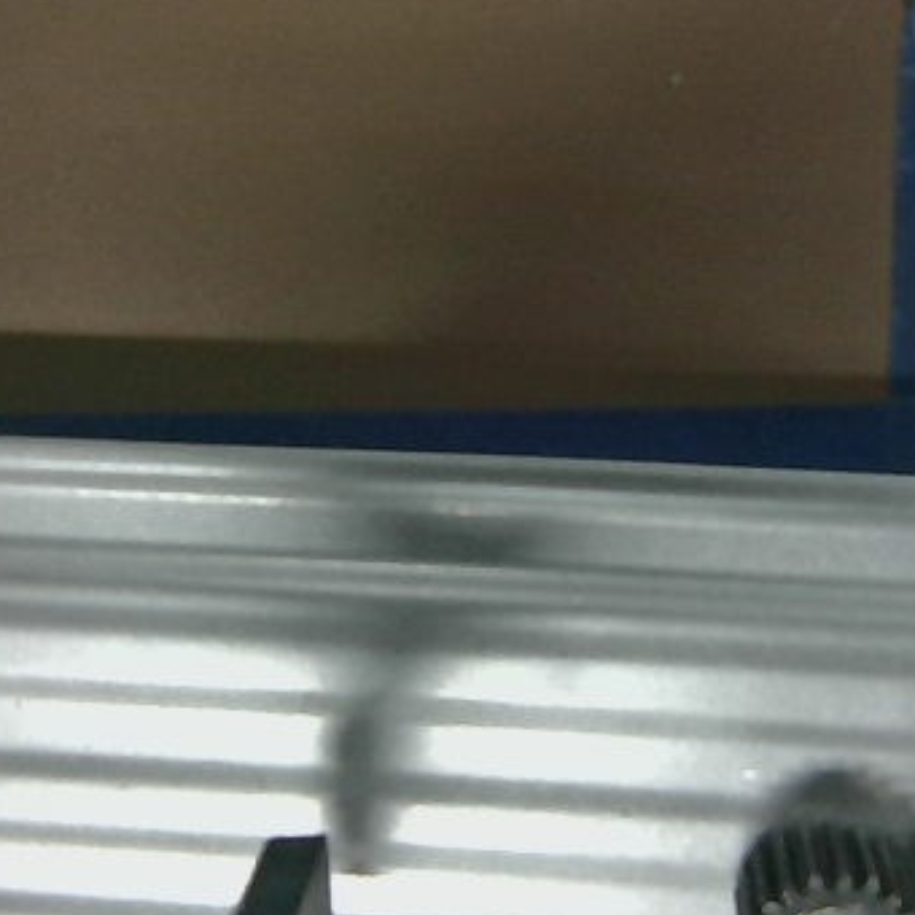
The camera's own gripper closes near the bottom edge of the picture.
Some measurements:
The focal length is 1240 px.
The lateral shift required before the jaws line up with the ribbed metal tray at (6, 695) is 3 inches to the left.
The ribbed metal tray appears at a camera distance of 6 inches.
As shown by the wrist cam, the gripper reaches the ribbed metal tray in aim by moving up.
